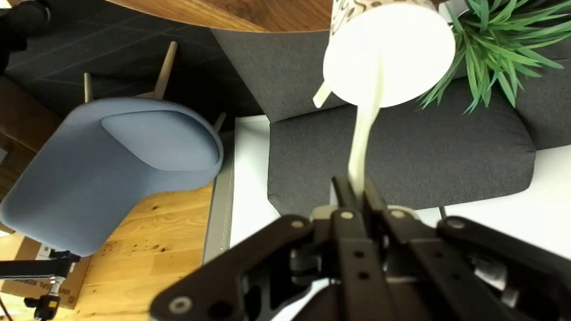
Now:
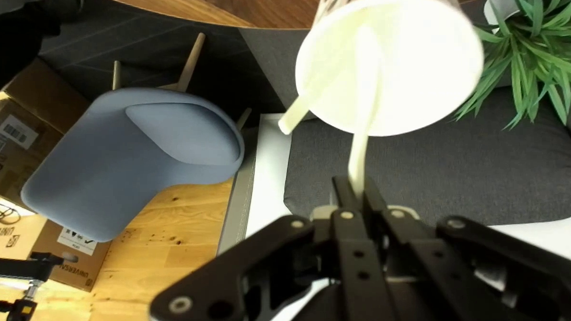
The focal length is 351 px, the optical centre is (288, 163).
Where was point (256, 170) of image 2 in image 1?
[235, 173]
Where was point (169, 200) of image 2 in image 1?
[149, 210]
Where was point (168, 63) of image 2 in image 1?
[140, 73]
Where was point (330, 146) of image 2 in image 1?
[309, 142]
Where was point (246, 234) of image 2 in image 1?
[231, 237]
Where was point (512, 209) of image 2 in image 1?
[476, 186]
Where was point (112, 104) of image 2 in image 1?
[88, 116]
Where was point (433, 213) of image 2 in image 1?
[407, 196]
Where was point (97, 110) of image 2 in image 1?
[73, 123]
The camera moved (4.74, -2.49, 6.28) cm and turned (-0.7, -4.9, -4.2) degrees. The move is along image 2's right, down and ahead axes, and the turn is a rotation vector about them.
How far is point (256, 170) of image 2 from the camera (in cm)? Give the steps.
Match in image 1: (235, 173)
Lens distortion: small
Without the rotation = (235, 173) rotated by (0.7, 4.9, 4.2) degrees = (265, 166)
Shift in x = 265 - 256 = 9 px, too small to triangulate
Estimated depth: about 186.3 cm
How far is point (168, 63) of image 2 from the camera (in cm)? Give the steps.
Match in image 1: (140, 73)
Lens distortion: small
Without the rotation = (140, 73) rotated by (0.7, 4.9, 4.2) degrees = (181, 62)
Shift in x = 181 - 168 = 13 px
Pixels from centre = 181 - 288 = -107 px
Depth = (focal length * move right - pixels from centre * move ahead) / shift = (351 * 4.74 - (-107) * 6.28) / 13 = (1663.74 - (-671.96)) / 13 = 2335.7 / 13 = 179.7 cm
